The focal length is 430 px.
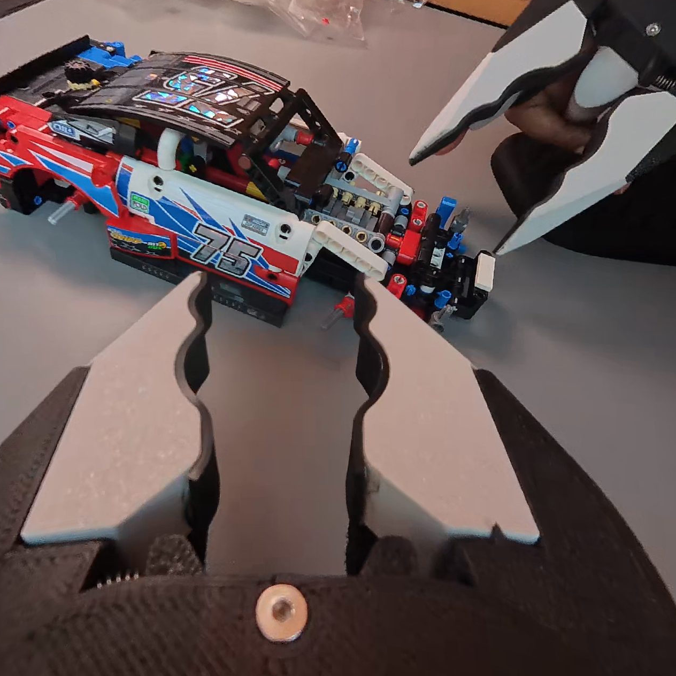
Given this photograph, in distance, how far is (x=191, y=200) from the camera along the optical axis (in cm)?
18.2

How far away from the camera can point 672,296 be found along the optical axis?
300 mm

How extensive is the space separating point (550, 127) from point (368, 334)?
0.24m

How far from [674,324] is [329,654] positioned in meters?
0.31

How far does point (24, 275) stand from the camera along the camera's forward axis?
19.2cm

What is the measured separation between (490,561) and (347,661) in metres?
0.03

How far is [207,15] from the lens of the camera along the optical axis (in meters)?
0.40

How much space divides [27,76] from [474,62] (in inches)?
16.85

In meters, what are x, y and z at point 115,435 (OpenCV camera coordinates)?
(-0.040, 0.017, 0.073)

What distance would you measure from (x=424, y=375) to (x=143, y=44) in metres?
0.41

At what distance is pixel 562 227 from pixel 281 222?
0.664 ft

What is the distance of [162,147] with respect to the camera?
0.571 ft

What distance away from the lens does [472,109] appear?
0.750 feet

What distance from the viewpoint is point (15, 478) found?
64mm

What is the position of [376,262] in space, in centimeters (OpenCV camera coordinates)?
(1.6, -3.6, 20.4)

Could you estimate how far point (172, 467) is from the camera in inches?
2.73

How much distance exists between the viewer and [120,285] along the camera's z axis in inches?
7.97

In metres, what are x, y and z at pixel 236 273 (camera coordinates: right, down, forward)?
(-0.051, -0.032, 0.202)
